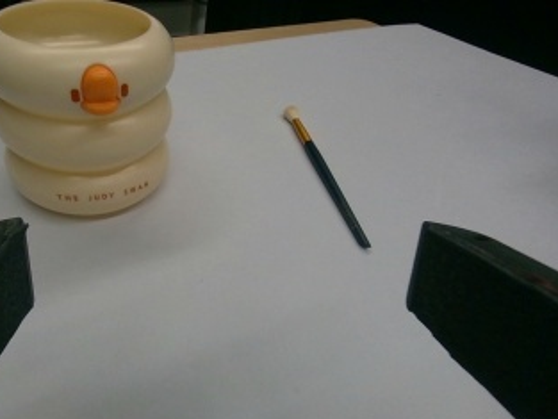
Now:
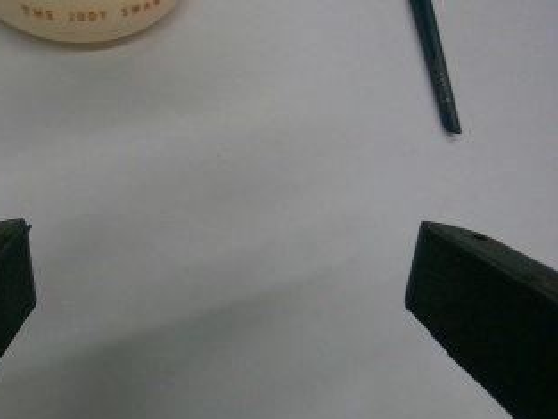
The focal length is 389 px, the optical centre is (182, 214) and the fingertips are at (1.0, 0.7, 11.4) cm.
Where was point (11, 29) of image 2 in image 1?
[41, 208]
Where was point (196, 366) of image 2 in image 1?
out of view
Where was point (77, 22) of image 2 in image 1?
[94, 201]
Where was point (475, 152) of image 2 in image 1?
[384, 258]
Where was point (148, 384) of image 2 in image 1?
out of view
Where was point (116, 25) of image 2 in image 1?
[120, 201]
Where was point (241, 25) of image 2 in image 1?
[205, 195]
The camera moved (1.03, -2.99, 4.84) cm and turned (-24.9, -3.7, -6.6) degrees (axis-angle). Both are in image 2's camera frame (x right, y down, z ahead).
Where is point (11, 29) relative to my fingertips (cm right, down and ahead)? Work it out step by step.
In image 1: (41, 208)
Lens distortion: small
With the camera's turn undone = (41, 208) rotated by (24.9, 3.7, 6.6) degrees = (66, 11)
Disparity in x = 66 − 11 = 55 px
Pixels from centre = 66 − 182 = -116 px
Depth = (focal length × move right − pixels from centre × move ahead) / disparity = (389 × 1.03 − (-116) × 4.84) / 55 = (400.67 − (-561.44)) / 55 = 962.11 / 55 = 17.5 cm
Right of the camera = (x − centre x) × depth / focal length = (11 − 182) × 17.5 / 389 = -7.7 cm
Down from the camera = (y − centre y) × depth / focal length = (29 − 214) × 17.5 / 389 = -8.3 cm
From the fingertips = (right, down, depth) − fingertips = (-7.7, -8.3, 17.5) − (1.0, 0.7, 11.4) = (-8.7, -9.0, 6.1) cm
Between the fingers? no
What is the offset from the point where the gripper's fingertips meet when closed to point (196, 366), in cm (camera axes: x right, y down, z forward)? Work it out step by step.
In image 1: out of view, so can't triangulate
Depth ≈ 12.3 cm
Right of the camera = (x − centre x) × depth / focal length = (196 − 182) × 12.3 / 389 = 0.4 cm
Down from the camera = (y − centre y) × depth / focal length = (366 − 214) × 12.3 / 389 = 4.8 cm
From the fingertips = (right, down, depth) − fingertips = (0.4, 4.8, 12.3) − (1.0, 0.7, 11.4) = (-0.6, 4.1, 0.9) cm
Between the fingers? no
